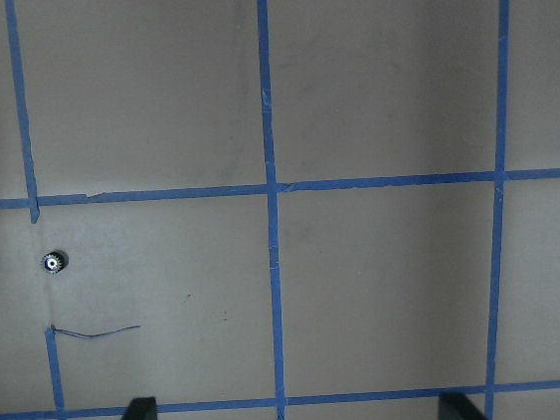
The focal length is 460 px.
Question: What depth does the camera see the small black toothed bearing gear at in m?
Answer: 0.484

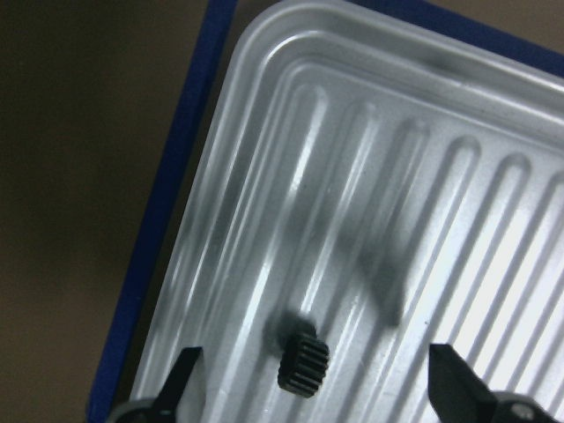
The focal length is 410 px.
Question: What depth does the camera see the small black toothed bearing gear at in m?
Answer: 0.155

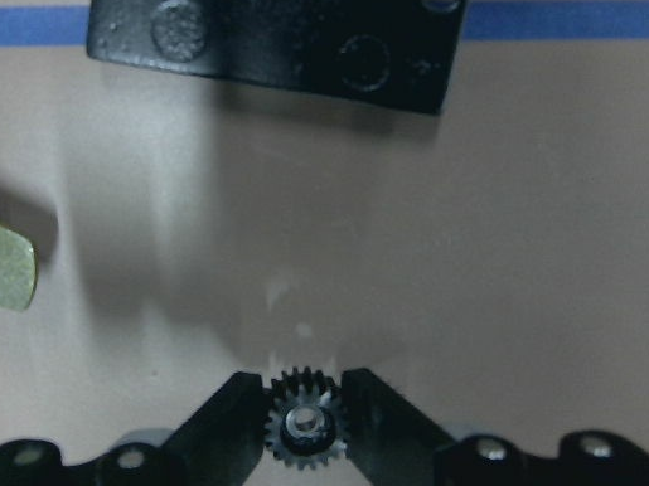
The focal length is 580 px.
Question: What depth does the camera see the bearing gear at in m?
Answer: 0.133

